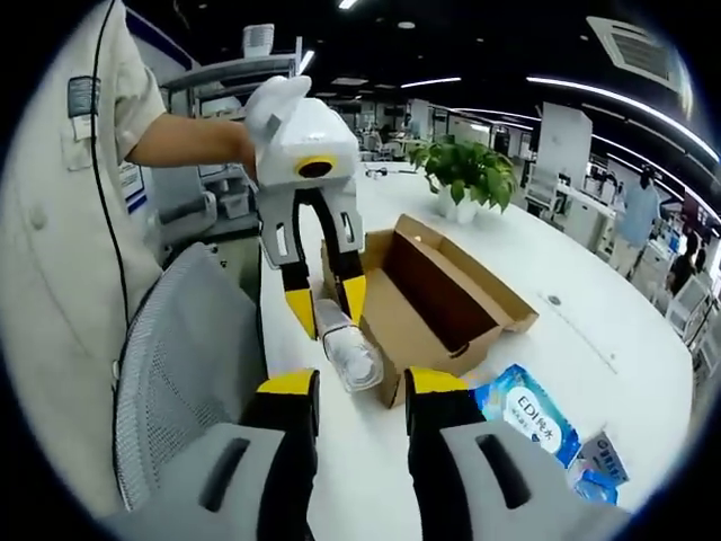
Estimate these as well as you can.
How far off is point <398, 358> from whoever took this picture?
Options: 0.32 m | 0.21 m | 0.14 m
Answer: 0.32 m
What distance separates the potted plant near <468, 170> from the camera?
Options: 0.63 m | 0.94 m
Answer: 0.63 m
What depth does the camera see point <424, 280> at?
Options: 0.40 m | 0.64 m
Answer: 0.40 m
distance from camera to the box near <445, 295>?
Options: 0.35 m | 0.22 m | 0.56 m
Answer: 0.35 m
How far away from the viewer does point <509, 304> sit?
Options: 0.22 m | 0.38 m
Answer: 0.38 m
